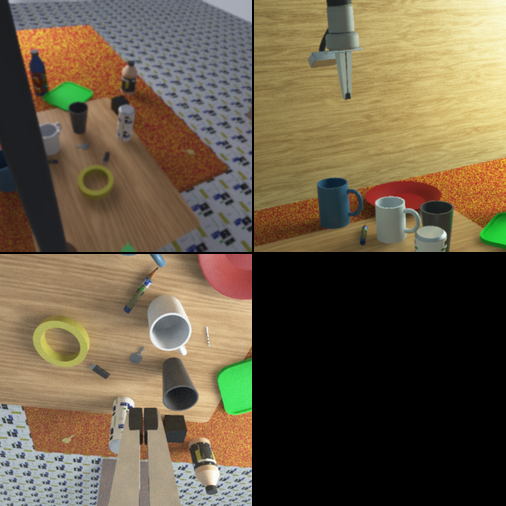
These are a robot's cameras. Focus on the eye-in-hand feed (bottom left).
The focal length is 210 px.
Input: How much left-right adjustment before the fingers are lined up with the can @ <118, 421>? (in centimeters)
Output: left 4.8
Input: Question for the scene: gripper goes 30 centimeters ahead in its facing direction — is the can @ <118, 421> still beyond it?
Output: Nope.
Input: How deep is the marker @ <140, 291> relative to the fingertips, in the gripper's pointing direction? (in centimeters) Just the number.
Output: 29.8
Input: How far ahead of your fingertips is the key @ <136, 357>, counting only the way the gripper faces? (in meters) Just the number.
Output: 0.309
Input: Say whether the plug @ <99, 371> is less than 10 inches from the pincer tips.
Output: Nope.
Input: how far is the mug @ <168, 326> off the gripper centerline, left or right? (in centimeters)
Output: right 5.5
